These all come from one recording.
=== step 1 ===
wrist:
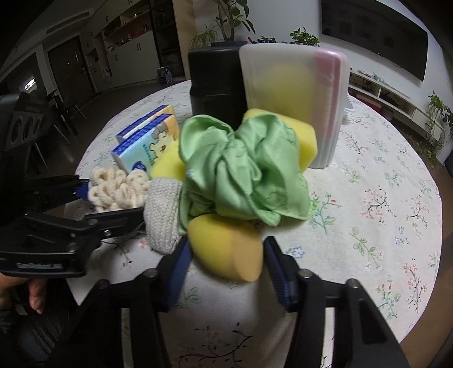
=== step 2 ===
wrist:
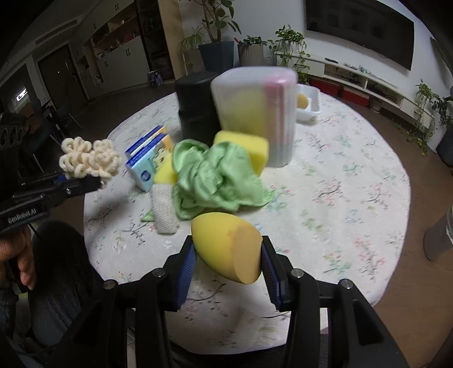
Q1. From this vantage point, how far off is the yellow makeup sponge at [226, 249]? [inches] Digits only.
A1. 3.7

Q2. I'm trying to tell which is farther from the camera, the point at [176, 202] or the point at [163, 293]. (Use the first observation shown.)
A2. point at [176, 202]

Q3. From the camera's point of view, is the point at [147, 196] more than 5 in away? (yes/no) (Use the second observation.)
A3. yes

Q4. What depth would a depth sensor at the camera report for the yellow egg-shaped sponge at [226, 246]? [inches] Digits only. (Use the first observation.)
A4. 3.6

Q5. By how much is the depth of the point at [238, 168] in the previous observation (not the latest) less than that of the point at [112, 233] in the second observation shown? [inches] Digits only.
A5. 4.5

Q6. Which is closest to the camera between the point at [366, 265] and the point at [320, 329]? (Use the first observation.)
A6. point at [320, 329]

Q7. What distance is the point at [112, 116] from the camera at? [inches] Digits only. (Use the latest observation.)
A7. 69.5

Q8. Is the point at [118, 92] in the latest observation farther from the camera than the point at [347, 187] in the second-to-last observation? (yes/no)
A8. yes

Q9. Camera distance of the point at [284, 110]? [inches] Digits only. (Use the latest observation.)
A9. 6.8

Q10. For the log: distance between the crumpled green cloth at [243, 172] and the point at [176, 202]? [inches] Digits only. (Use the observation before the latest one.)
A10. 2.2

